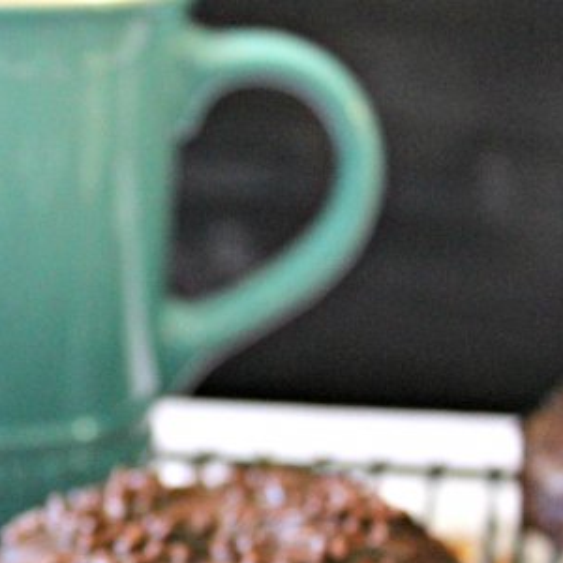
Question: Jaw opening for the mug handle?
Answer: About 4.0 centimeters

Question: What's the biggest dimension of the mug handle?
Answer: About 6.9 centimeters

